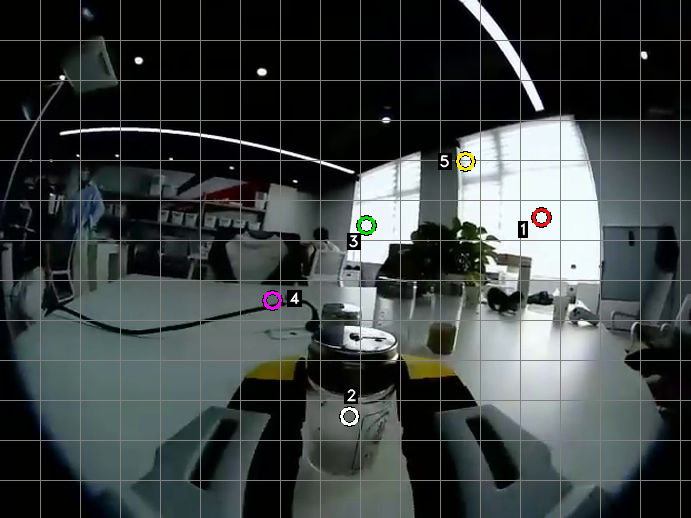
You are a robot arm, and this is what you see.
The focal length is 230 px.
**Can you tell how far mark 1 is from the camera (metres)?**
1.68

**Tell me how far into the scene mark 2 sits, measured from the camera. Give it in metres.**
0.08

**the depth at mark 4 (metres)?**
0.64

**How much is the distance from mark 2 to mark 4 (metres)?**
0.61

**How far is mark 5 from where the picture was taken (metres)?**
2.47

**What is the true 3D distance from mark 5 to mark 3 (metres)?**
2.06

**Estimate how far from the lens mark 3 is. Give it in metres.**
4.01

